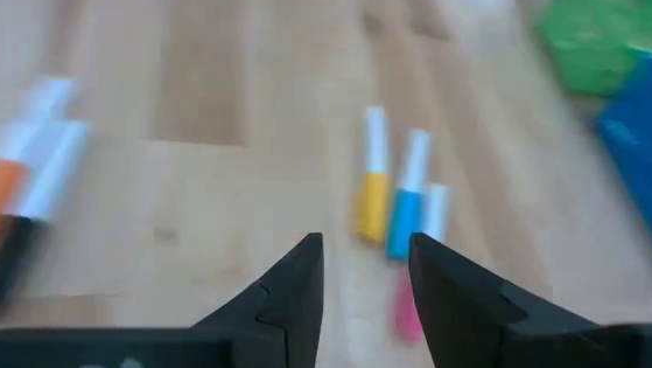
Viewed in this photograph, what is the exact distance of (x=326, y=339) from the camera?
0.166m

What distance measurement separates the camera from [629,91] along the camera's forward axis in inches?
10.64

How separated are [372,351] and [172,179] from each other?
0.401ft

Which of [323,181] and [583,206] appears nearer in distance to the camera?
[323,181]

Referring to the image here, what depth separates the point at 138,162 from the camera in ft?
0.594

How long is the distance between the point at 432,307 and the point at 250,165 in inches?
5.26

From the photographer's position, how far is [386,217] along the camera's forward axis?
20.3cm

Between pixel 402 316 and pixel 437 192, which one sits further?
pixel 437 192

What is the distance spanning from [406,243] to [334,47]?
0.146 metres

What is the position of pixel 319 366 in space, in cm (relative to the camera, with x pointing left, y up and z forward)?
(0.3, -7.7, 16.0)

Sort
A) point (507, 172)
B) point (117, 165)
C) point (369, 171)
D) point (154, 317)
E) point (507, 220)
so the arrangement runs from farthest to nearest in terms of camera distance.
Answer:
point (507, 172), point (507, 220), point (369, 171), point (117, 165), point (154, 317)

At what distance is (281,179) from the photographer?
199 mm

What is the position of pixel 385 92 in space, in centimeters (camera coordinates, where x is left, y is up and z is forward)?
(-4.0, 6.1, 25.2)

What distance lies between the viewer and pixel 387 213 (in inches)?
8.09

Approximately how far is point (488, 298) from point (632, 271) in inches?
9.54

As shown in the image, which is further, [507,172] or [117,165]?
[507,172]

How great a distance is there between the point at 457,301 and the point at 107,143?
0.573ft

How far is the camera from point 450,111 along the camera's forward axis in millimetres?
261

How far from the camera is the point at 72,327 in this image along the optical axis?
0.468 feet

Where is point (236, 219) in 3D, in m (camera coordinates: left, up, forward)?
(0.043, -0.017, 0.181)

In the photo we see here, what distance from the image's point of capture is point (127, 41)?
21.3cm

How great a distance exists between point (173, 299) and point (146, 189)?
5.3cm

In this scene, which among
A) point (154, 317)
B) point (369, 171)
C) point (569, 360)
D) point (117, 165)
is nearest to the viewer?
point (569, 360)
